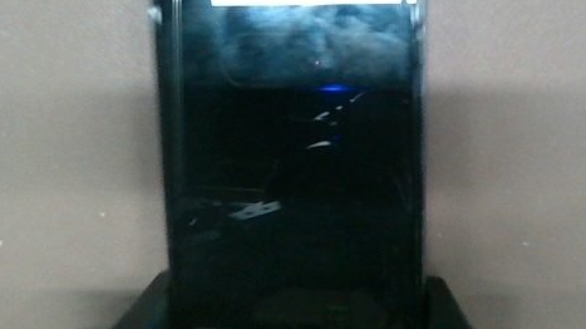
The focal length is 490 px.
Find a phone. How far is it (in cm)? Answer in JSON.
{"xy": [291, 70], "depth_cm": 12.1}
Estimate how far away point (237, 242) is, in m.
0.128
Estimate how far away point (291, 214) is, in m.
0.126
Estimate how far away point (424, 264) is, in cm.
13.0
